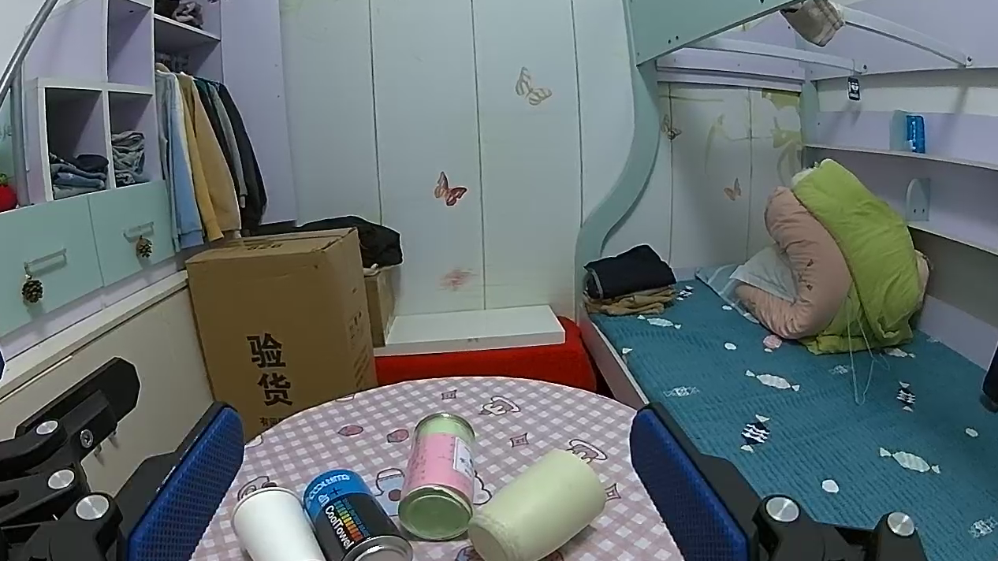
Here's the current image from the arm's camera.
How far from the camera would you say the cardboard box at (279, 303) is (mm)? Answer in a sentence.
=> In this image, the depth of the cardboard box at (279, 303) is roughly 1231mm.
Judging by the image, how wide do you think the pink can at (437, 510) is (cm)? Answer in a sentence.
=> A grasp on the pink can at (437, 510) requires a jaw opening of about 6cm.
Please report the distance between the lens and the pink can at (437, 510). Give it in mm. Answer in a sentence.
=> The camera sees the pink can at (437, 510) at a depth of 397mm.
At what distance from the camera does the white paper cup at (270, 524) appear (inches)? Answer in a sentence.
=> The distance from the camera to the white paper cup at (270, 524) is 14in.
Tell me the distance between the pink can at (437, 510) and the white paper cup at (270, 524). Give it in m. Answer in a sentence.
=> The distance from the pink can at (437, 510) to the white paper cup at (270, 524) is 0.15m.
